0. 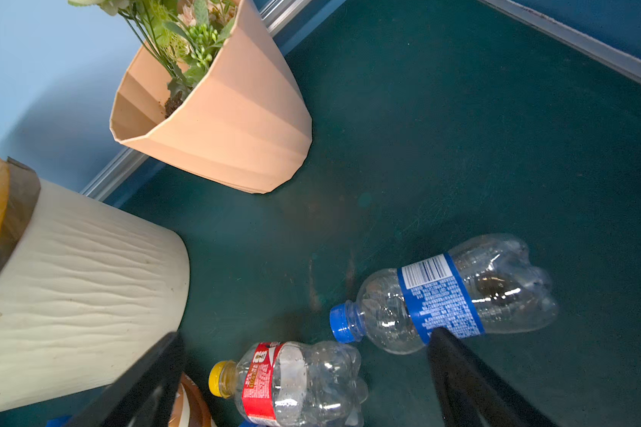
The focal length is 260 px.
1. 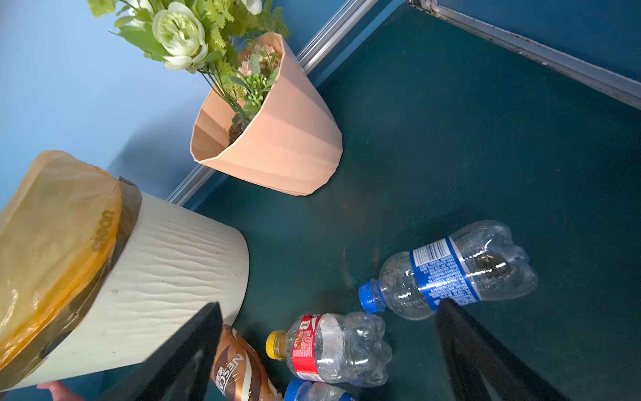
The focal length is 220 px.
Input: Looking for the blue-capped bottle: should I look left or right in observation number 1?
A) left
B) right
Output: B)
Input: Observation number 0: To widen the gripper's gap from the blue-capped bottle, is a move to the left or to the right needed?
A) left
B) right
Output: A)
